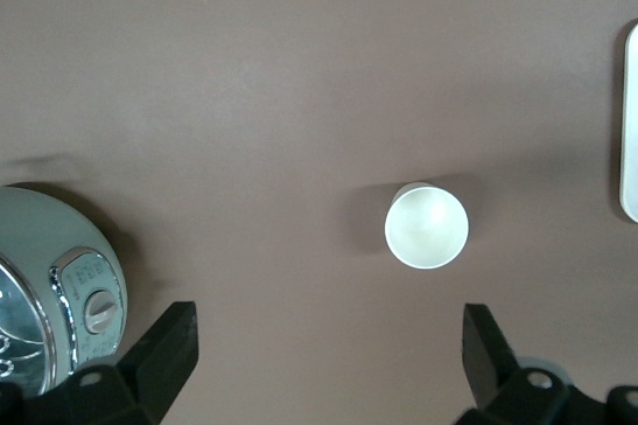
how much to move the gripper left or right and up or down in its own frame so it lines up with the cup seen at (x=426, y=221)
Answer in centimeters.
Right by 8.1 centimeters; down by 3.2 centimeters.
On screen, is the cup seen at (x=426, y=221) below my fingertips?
No.
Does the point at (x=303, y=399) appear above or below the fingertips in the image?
Below.
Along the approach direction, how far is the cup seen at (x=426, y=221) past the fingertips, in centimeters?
30.7 centimeters.
